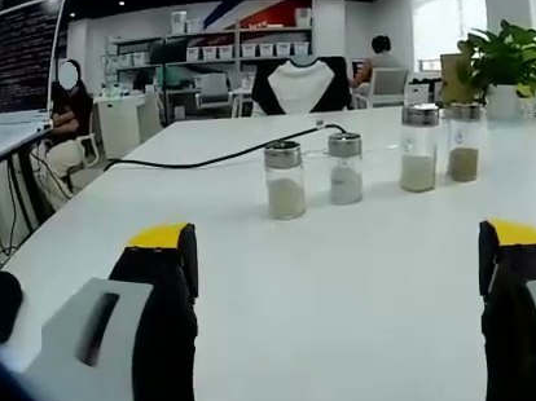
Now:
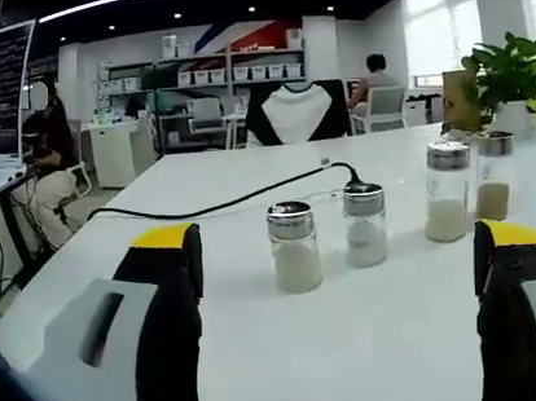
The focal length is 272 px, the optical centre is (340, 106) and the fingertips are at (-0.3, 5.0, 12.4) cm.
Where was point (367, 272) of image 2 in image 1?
[345, 208]
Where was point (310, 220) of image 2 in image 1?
[298, 154]
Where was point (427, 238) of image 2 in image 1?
[401, 188]
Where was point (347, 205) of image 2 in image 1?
[330, 147]
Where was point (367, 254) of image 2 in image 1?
[345, 191]
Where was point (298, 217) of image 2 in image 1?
[289, 150]
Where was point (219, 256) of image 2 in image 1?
[220, 193]
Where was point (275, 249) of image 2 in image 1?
[268, 179]
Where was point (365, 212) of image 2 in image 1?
[345, 154]
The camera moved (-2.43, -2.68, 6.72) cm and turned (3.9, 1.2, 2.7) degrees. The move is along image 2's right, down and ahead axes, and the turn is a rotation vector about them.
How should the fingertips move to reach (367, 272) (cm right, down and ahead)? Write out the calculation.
Match in image 1: (345, 208)
Lens distortion: too large to triangulate
Depth ≈ 25.7 cm
Right of the camera ≈ 3.0 cm
Down from the camera ≈ 18.2 cm
Offset = (right, down, depth) - fingertips = (3.0, 18.2, 25.7) - (-0.3, 5.0, 12.4) = (3.3, 13.2, 13.3) cm
Between the fingers? no
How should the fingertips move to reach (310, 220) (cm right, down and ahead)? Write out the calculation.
Match in image 1: (298, 154)
Lens distortion: too large to triangulate
Depth ≈ 23.2 cm
Right of the camera ≈ -2.7 cm
Down from the camera ≈ 10.5 cm
Offset = (right, down, depth) - fingertips = (-2.7, 10.5, 23.2) - (-0.3, 5.0, 12.4) = (-2.4, 5.5, 10.8) cm
Between the fingers? no
